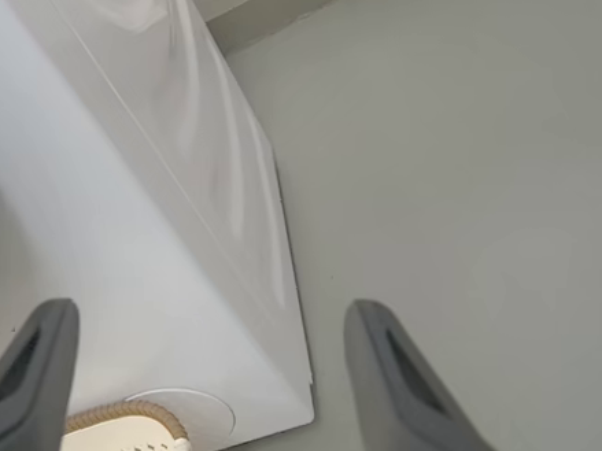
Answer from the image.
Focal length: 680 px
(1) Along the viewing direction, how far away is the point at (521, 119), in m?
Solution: 0.765 m
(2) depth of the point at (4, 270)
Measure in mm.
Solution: 429 mm
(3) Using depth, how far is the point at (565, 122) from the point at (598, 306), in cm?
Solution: 23.0 cm
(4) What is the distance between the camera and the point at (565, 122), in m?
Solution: 0.738 m
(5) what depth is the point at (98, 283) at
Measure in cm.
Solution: 45.0 cm
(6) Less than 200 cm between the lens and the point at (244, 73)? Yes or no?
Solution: Yes
